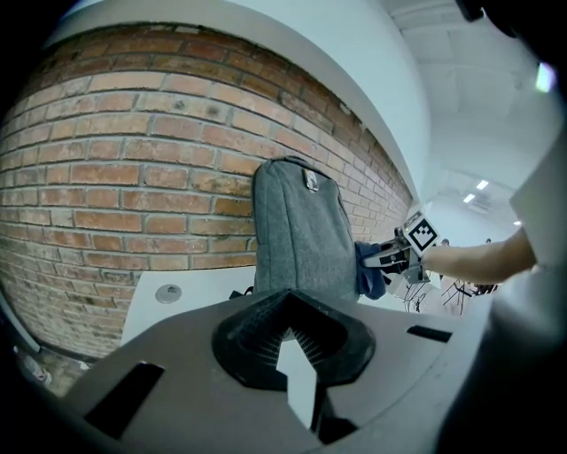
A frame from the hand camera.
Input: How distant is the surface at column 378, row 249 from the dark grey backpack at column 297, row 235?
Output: About 229 mm, straight-line.
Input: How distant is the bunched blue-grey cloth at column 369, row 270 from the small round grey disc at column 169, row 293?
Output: About 500 mm, straight-line.
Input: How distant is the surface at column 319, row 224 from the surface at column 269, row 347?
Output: About 240 mm, straight-line.
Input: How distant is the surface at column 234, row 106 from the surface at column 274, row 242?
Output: About 352 mm, straight-line.
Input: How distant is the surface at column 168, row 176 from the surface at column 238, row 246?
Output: About 276 mm, straight-line.
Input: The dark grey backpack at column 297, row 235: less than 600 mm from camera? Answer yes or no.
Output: yes
